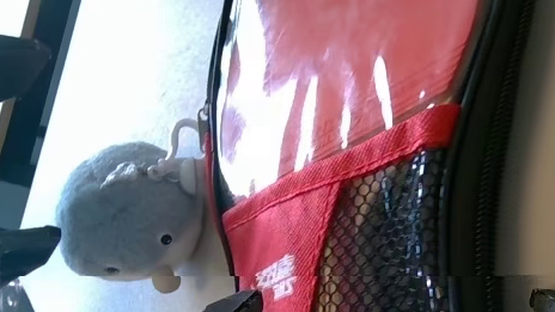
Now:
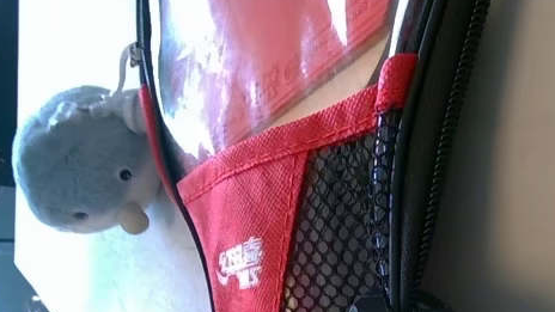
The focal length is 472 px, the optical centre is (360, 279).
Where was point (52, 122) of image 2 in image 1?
[108, 179]
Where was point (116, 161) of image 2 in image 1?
[161, 226]
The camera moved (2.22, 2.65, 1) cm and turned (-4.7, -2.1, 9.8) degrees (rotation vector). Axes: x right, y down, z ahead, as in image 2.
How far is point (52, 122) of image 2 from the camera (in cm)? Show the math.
Same point in image 1: (108, 179)
Lens distortion: small
With the camera's turn undone = (108, 179) rotated by (4.7, 2.1, -9.8) degrees = (109, 184)
Parallax in y = 184 - 122 = 62 px
Pixels from centre = 184 - 279 = -95 px
Depth = (focal length · move down - pixels from centre · move ahead) / parallax = (472 · 2.65 - (-95) · 1) / 62 = (1250.8 - (-95)) / 62 = 1345.8 / 62 = 21.7 cm
